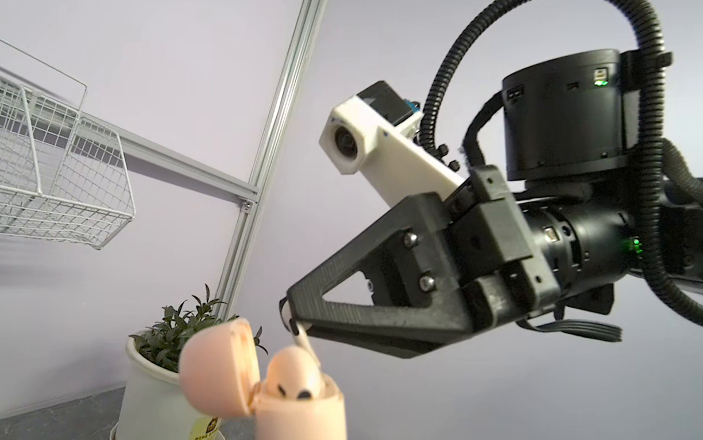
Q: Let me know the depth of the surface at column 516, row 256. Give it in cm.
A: Roughly 16.1 centimeters.
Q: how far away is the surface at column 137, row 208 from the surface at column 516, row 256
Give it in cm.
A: Roughly 61.8 centimeters.
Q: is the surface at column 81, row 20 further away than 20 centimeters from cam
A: Yes.
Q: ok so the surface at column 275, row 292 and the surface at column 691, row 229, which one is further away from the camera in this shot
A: The surface at column 275, row 292.
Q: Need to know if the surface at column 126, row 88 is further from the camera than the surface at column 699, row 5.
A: No.
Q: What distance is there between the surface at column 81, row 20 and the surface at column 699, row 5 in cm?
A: Roughly 92.0 centimeters.
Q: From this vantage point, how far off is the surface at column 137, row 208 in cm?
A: Roughly 60.8 centimeters.
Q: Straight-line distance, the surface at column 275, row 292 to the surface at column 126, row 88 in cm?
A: Roughly 49.0 centimeters.
